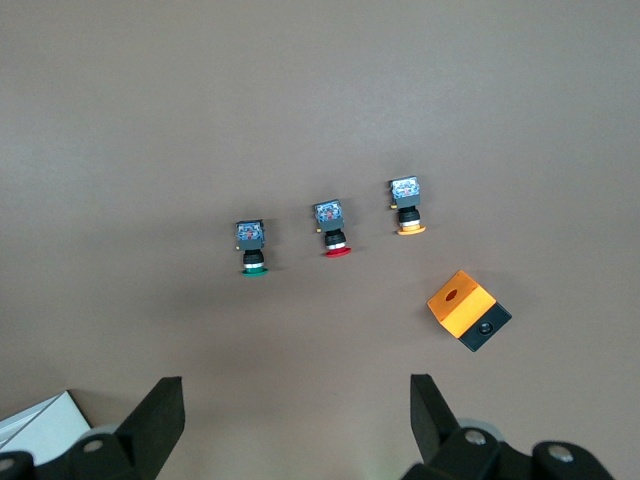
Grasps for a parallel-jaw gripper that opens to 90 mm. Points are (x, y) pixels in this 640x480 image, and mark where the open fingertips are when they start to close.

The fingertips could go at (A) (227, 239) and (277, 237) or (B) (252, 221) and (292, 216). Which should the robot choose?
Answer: A

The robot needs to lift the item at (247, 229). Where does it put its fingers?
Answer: [[233, 246], [272, 244]]

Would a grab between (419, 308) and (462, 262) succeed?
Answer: No

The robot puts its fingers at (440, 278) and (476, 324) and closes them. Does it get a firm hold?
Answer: No

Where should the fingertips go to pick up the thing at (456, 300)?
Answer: [[443, 331], [490, 286]]

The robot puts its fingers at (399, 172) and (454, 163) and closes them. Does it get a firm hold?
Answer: No

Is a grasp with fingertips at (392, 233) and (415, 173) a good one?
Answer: Yes

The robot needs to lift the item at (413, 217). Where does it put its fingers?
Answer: [[401, 235], [413, 173]]

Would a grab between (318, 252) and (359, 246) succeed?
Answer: Yes

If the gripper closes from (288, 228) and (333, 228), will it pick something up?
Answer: No

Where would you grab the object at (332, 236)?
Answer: [[310, 232], [350, 223]]

